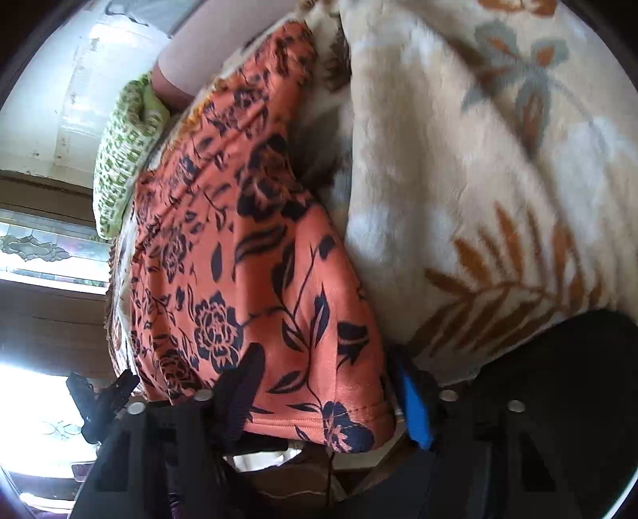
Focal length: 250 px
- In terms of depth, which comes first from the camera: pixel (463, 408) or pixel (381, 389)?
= pixel (463, 408)
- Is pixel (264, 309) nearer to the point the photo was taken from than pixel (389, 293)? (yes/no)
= No
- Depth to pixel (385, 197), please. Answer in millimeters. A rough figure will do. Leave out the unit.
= 111
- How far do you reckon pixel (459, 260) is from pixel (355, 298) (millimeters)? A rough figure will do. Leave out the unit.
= 52
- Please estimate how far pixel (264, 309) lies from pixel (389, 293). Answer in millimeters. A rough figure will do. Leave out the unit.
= 70
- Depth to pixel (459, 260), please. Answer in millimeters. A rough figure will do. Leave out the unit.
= 98
